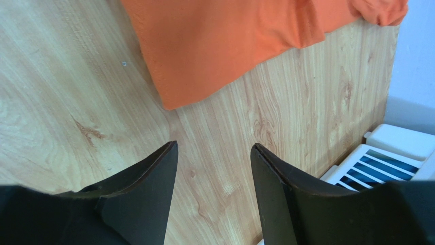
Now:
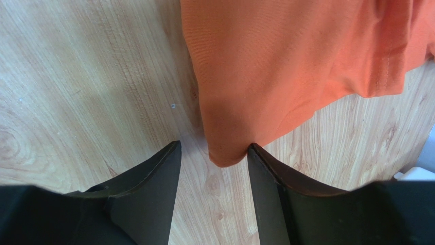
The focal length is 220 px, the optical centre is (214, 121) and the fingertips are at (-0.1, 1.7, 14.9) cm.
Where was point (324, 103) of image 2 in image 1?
[263, 56]
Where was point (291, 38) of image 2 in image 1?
out of view
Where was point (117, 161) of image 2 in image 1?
[81, 115]
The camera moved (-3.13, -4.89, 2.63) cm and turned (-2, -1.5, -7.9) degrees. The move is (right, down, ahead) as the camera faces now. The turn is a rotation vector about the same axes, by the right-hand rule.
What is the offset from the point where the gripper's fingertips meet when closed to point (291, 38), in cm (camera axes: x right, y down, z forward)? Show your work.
Match in image 1: out of view, so can't triangulate
Depth ≈ 14.1 cm
Right of the camera = (x - centre x) × depth / focal length = (291 - 214) × 14.1 / 220 = 4.9 cm
Down from the camera = (y - centre y) × depth / focal length = (38 - 121) × 14.1 / 220 = -5.3 cm
From the fingertips = (right, down, depth) - fingertips = (4.9, -5.3, 14.1) - (-0.1, 1.7, 14.9) = (5.0, -7.0, -0.8) cm
Is that point where the fingertips would close? no
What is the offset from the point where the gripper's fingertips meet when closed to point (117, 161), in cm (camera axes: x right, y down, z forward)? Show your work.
Match in image 1: (81, 115)
Lens distortion: small
Corrected for the turn = (81, 115) rotated by (2, 1.5, 7.9) degrees = (91, 90)
Parallax in y = 90 - 161 = -71 px
Pixels from centre = 90 - 121 = -31 px
Depth = (focal length × move down - pixels from centre × move ahead) / parallax = (220 × (-4.89) - (-31) × 2.63) / (-71) = (-1075.8 - (-81.53)) / (-71) = -994.27 / (-71) = 14.0 cm
Right of the camera = (x - centre x) × depth / focal length = (117 - 214) × 14.0 / 220 = -6.2 cm
Down from the camera = (y - centre y) × depth / focal length = (161 - 121) × 14.0 / 220 = 2.5 cm
From the fingertips = (right, down, depth) - fingertips = (-6.2, 2.5, 14.0) - (-0.1, 1.7, 14.9) = (-6.1, 0.8, -0.9) cm
Is that point where the fingertips would close? no
